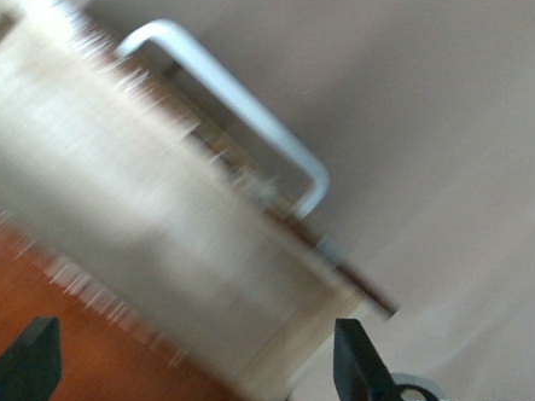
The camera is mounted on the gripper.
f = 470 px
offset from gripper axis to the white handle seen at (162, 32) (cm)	3 to the left; 13 up
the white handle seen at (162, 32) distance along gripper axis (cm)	16
